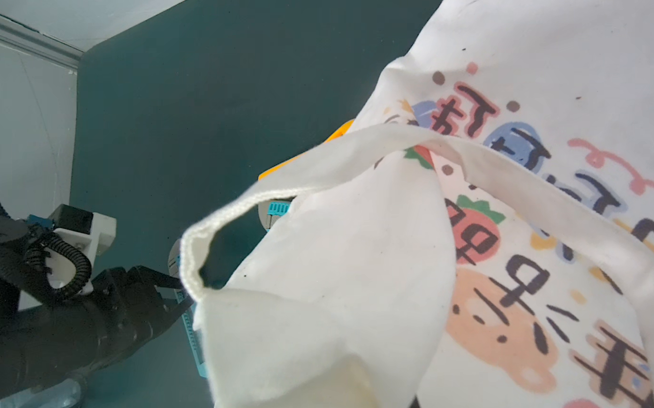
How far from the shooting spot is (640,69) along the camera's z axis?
188mm

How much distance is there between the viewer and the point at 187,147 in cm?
47.5

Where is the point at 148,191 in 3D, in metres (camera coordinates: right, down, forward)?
(-0.250, -0.014, 0.516)

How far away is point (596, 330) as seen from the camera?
0.567 ft

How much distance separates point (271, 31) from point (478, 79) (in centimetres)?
26.3

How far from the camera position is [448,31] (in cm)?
25.8

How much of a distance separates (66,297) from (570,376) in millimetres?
371

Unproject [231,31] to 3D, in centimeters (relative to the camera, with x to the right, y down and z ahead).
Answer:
(-11.6, -20.5, 45.3)

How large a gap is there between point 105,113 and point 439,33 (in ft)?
1.946

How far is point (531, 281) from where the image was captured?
0.648 ft

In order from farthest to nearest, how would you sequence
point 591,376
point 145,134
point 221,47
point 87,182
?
point 87,182 → point 145,134 → point 221,47 → point 591,376

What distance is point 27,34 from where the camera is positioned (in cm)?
65.1

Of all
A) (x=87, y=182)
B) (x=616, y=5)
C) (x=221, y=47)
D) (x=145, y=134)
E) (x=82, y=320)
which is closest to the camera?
(x=616, y=5)

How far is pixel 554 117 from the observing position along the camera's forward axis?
0.211 m

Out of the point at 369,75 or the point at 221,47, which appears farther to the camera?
the point at 221,47

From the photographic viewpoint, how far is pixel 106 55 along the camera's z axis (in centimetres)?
66.0

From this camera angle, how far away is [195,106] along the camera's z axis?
0.477 metres

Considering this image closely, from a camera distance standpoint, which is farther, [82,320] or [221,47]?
[221,47]

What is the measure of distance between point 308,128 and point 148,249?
305 millimetres

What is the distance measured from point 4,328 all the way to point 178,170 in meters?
0.255

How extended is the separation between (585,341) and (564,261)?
0.049 metres

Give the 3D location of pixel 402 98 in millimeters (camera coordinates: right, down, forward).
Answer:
(64, -80, 261)
